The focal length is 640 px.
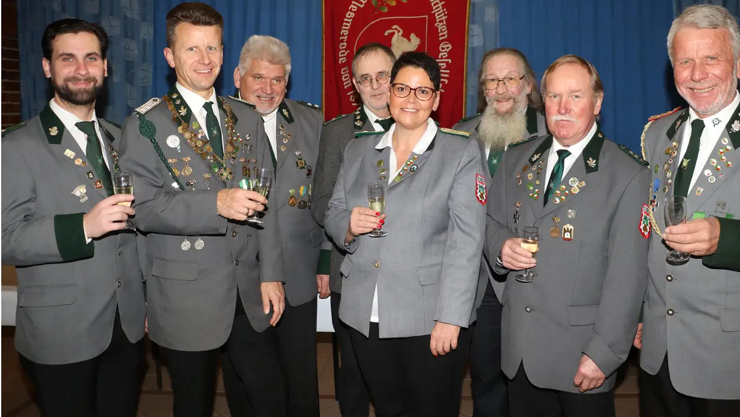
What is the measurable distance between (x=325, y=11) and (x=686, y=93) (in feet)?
13.6

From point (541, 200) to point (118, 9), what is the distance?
5.07 m

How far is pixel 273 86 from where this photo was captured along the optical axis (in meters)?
3.61

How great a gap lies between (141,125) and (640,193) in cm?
189

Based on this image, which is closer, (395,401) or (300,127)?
(395,401)

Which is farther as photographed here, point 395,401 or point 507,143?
point 507,143

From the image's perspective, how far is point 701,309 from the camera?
6.81 ft

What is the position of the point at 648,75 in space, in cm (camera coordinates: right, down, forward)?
(243, -116, 544)

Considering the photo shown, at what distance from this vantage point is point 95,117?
276 cm

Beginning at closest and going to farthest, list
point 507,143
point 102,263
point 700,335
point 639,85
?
point 700,335 → point 102,263 → point 507,143 → point 639,85

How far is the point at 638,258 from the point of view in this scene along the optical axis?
2157 mm

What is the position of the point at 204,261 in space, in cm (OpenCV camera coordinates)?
(-65, 21, 262)

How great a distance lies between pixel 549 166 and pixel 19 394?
390cm

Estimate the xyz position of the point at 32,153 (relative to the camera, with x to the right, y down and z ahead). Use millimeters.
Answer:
(-1246, -206, 2478)

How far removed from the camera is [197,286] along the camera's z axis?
2600 millimetres

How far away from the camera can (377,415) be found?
105 inches

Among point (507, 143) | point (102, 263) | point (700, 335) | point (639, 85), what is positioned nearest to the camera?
point (700, 335)

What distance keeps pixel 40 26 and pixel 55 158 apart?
4411mm

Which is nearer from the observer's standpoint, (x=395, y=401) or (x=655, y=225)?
(x=655, y=225)

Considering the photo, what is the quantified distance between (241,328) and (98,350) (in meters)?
0.54

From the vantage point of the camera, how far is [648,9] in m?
5.39

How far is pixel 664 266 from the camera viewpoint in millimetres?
2165

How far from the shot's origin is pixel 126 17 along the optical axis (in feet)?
19.9
